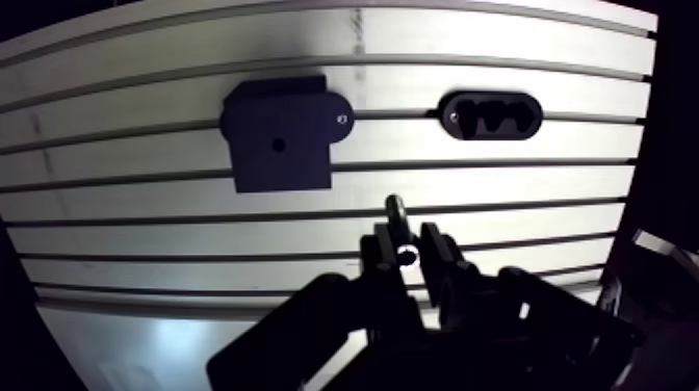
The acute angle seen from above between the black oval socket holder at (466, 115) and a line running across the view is 3 degrees.
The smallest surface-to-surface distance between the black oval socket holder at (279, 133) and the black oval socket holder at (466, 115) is 7 centimetres.
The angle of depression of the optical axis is 63 degrees.
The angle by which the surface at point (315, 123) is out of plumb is 88 degrees.
